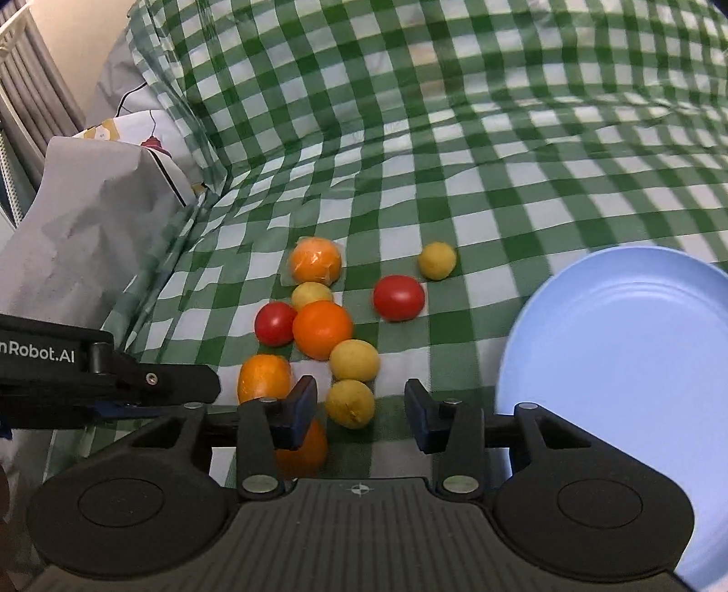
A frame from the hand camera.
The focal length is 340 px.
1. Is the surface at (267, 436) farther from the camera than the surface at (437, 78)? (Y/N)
N
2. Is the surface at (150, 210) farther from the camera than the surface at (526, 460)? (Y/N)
Y
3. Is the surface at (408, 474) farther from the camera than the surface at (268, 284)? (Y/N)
N
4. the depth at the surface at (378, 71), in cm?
38.0 centimetres
